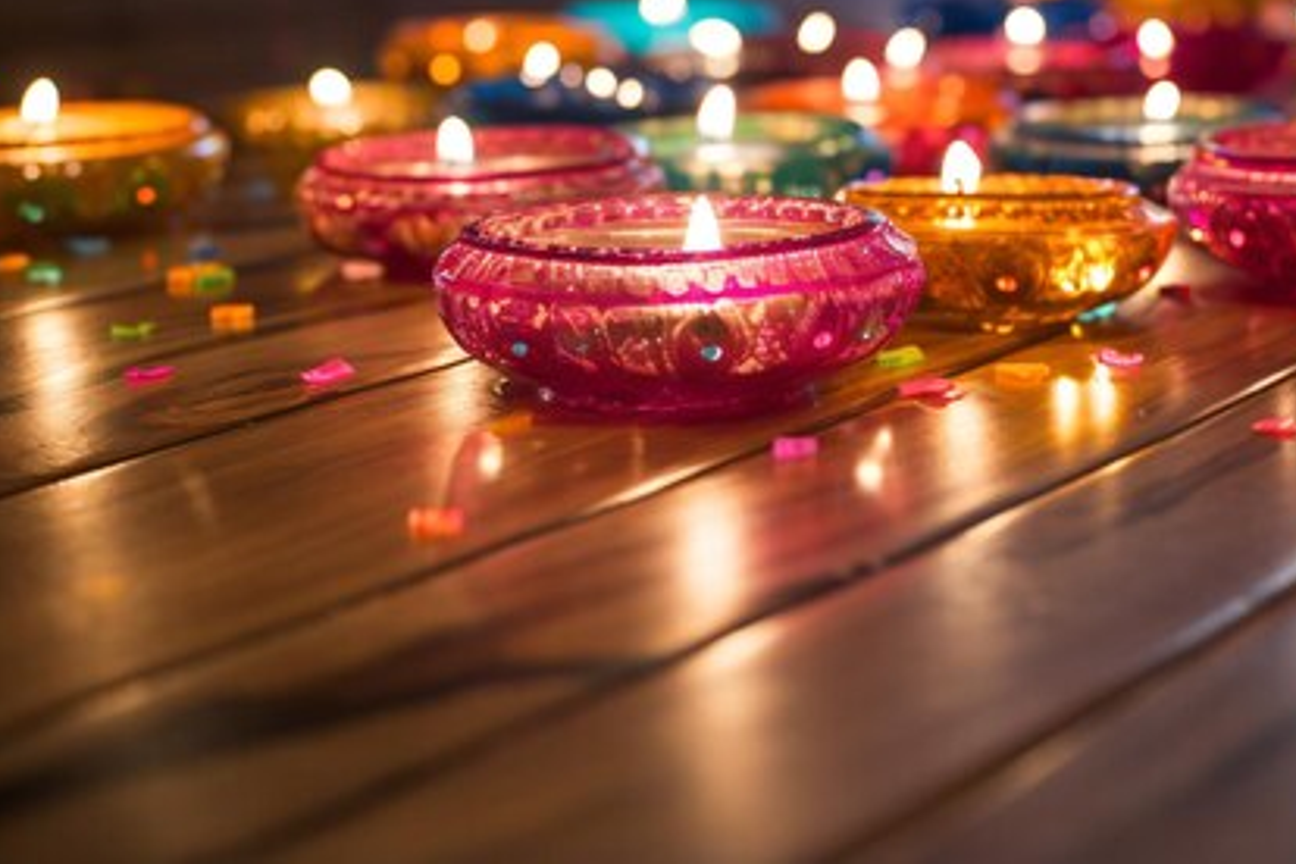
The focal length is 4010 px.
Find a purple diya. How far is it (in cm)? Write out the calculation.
Location: (677, 302)
Edge pixels: (439, 308), (921, 289)
Apparent size = √((921 − 439)² + (308 − 289)²) = 482 px
Real size ≈ 8.0 cm
Depth = focal length × real size / apparent size = 4010 × 8.0 / 482 = 66.6 cm
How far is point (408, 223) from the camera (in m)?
0.798
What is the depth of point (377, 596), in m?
0.580
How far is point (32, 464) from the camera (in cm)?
65.4
